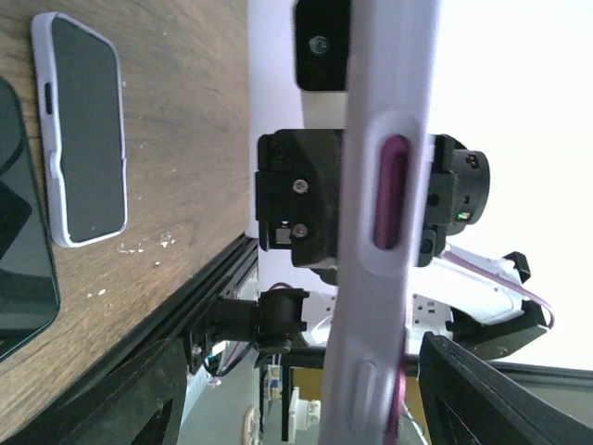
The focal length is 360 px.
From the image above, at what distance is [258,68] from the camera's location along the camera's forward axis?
76.7 cm

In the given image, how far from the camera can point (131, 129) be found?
0.331m

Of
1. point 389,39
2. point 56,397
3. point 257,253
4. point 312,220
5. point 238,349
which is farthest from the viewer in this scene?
point 257,253

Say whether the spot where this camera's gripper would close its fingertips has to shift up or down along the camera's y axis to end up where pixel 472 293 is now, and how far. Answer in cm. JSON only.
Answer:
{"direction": "down", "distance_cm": 3.6}

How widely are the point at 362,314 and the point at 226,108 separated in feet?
1.923

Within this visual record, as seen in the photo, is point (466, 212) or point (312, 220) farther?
point (466, 212)

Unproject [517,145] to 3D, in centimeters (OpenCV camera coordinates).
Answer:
(44.7, -16.6, 74.0)

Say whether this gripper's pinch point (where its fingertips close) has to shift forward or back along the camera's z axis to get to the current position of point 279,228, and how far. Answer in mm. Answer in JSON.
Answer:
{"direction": "forward", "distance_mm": 106}

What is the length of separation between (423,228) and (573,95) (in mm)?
749

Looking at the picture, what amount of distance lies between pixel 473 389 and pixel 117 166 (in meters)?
0.304

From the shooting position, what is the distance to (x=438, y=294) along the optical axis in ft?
1.247

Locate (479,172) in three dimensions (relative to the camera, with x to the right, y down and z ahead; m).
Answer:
(0.127, -0.037, 0.256)

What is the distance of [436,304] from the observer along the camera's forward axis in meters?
0.453

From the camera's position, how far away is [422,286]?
371 mm

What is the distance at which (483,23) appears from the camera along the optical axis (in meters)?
0.706

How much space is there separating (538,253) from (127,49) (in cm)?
84.2

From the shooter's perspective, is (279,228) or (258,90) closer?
(279,228)

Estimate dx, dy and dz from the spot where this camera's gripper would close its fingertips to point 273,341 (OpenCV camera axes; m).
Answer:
(-0.038, 0.127, 0.413)

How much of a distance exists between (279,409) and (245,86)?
118.5 cm

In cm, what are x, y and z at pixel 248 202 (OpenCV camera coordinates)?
(-10.9, -4.9, 76.8)

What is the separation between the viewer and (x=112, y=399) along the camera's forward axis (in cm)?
6.2

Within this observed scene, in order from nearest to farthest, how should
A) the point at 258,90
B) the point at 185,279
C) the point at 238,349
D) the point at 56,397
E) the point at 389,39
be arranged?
the point at 389,39
the point at 56,397
the point at 185,279
the point at 238,349
the point at 258,90

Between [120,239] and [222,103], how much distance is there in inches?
13.12

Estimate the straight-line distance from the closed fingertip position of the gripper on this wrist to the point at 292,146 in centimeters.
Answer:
10.9

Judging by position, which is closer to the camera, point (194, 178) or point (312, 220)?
point (312, 220)

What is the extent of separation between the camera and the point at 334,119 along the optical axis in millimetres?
187

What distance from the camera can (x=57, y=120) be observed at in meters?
0.229
